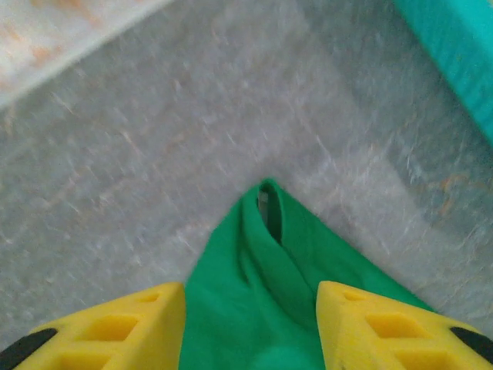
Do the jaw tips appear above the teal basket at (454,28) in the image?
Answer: nope
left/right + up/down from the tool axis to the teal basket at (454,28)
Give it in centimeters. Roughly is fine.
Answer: right: 10; up: 8
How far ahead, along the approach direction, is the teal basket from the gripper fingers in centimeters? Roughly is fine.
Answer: 9
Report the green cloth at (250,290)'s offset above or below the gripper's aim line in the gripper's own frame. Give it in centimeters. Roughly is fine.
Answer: down: 10
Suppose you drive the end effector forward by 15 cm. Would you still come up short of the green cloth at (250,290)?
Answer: nope
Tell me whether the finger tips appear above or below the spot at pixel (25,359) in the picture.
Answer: above
